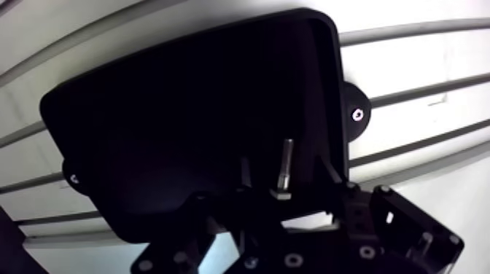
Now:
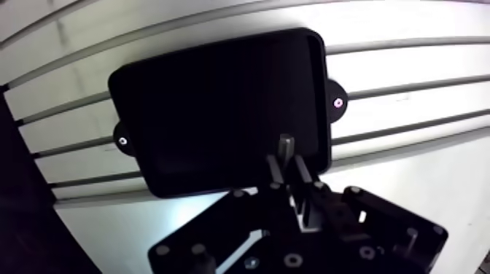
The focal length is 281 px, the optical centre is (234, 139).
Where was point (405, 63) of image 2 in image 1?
[442, 54]
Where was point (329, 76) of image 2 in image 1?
[346, 77]
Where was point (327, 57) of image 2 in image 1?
[343, 48]
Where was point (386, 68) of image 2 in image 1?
[420, 61]
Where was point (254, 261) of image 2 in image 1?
on the gripper
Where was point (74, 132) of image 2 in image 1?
[23, 167]
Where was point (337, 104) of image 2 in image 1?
[356, 117]
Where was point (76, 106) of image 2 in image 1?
[21, 137]
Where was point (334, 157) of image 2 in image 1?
[353, 179]
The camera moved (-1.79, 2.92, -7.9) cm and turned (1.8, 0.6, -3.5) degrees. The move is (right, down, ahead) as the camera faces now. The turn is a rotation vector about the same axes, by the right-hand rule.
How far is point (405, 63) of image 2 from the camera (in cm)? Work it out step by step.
Match in image 1: (442, 54)
Lens distortion: too large to triangulate
Estimated depth ≈ 24.3 cm
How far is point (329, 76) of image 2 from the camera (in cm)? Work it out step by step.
Match in image 1: (346, 77)
Lens distortion: too large to triangulate
Estimated depth ≈ 25.4 cm
